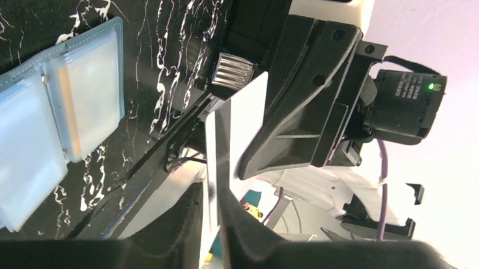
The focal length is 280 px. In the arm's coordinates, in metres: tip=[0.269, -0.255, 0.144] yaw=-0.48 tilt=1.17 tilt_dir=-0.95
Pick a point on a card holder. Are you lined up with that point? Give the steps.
Card holder: pixel (27, 122)
Where the gripper would land, going straight down: (29, 100)
Offset right in the picture ~ -0.012 m
Offset up in the picture ~ -0.007 m
Picture right, in the arm's axes = (cos(yaw), sin(yaw)) = (cos(-0.48), sin(-0.48)) = (0.887, -0.462)
Picture up, in the arm's axes = (-sin(yaw), cos(yaw)) = (0.462, 0.887)
Move = offset right * picture right + offset up * picture up = -0.012 * (0.887, -0.462) + (-0.007) * (0.462, 0.887) = (-0.014, -0.001) m
Target = tip + move = (0.269, -0.255) + (-0.014, -0.001) = (0.255, -0.256) m
Length of the move = sqrt((-0.014)**2 + (-0.001)**2) = 0.014 m
Lined up (within 0.02 m)? 0.014 < 0.02, so yes
